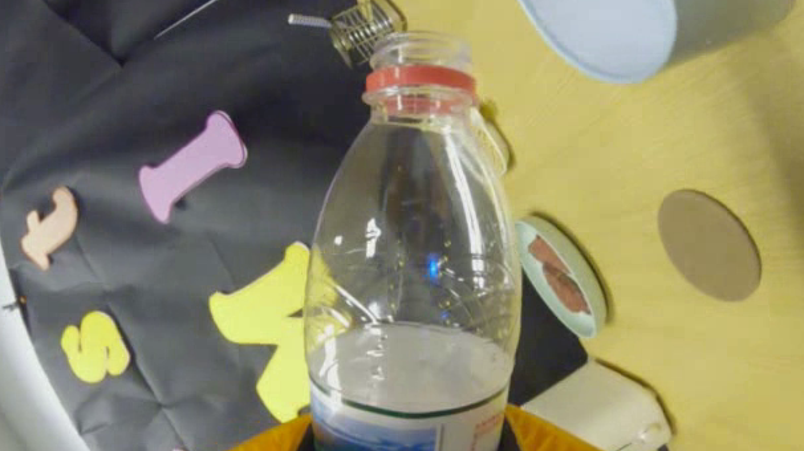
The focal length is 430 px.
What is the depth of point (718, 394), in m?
0.428
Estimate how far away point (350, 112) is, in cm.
82.5
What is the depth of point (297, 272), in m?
0.814
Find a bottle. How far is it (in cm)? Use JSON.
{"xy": [414, 289], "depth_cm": 9.9}
